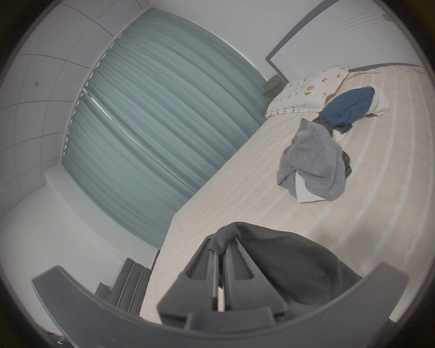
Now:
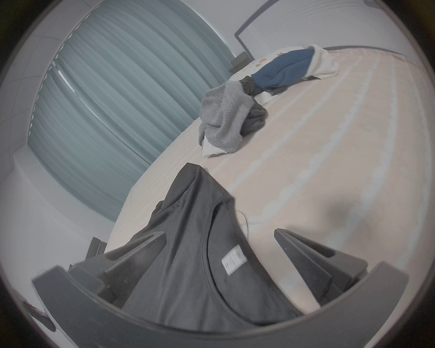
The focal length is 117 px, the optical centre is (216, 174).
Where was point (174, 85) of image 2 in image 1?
[213, 114]
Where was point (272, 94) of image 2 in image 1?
[342, 133]
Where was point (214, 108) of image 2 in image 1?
[312, 157]
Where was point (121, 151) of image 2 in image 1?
[162, 179]
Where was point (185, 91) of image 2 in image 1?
[224, 118]
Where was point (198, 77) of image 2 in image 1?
[235, 104]
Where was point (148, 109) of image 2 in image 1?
[189, 138]
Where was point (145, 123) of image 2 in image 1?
[187, 151]
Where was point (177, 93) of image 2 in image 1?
[216, 121]
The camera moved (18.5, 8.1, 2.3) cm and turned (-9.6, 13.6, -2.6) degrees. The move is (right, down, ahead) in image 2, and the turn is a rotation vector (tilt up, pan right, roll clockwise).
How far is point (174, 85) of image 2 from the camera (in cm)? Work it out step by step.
Match in image 1: (213, 114)
Lens distortion: too large to triangulate
Depth: about 106.1 cm
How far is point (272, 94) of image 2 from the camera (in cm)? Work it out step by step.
Match in image 1: (342, 133)
Lens distortion: too large to triangulate
Depth: about 31.1 cm
